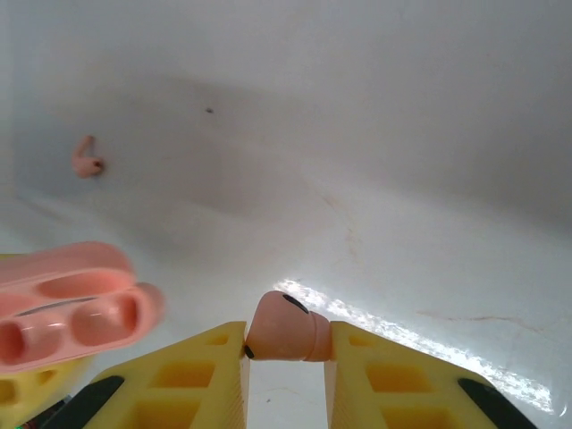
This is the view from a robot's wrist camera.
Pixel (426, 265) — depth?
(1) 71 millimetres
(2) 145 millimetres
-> (2)
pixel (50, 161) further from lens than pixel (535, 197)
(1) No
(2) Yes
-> (2)
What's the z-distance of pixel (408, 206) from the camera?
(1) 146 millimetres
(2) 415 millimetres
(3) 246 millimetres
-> (1)
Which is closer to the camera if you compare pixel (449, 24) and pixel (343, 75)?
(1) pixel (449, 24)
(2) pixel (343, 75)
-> (1)
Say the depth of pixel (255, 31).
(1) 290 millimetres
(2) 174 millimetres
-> (2)
